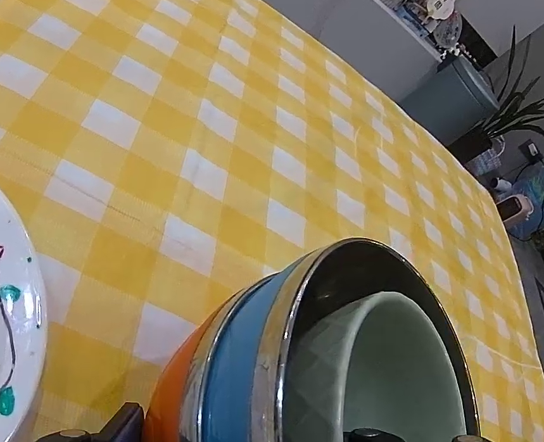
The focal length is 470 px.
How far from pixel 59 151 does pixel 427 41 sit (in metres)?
1.732

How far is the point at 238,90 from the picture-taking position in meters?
0.345

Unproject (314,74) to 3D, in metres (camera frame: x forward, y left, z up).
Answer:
(0.455, -0.044, 0.146)

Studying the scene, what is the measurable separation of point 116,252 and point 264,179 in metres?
0.127

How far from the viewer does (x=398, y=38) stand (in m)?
1.566

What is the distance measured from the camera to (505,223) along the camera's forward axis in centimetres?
179.8

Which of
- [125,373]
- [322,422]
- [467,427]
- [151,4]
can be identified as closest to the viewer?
[322,422]

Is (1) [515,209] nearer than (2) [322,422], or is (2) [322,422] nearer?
(2) [322,422]

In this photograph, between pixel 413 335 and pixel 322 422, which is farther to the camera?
pixel 413 335

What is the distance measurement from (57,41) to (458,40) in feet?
6.215

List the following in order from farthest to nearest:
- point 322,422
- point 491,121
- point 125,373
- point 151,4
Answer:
1. point 491,121
2. point 151,4
3. point 125,373
4. point 322,422

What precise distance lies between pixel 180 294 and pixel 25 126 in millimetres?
113

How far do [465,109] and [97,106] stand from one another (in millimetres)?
1513

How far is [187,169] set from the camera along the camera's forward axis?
0.859 feet

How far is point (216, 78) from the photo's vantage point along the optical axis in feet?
1.096

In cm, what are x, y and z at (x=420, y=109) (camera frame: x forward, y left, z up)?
(160.5, -53.0, 40.9)

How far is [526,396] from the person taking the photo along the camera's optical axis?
0.438 m

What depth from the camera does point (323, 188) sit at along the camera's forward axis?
0.347m

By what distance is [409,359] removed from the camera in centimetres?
15.9

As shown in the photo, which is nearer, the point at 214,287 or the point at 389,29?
the point at 214,287

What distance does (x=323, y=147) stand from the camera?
0.381 metres

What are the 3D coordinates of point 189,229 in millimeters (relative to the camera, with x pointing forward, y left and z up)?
(239, 42, -4)

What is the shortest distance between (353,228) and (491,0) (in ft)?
5.863
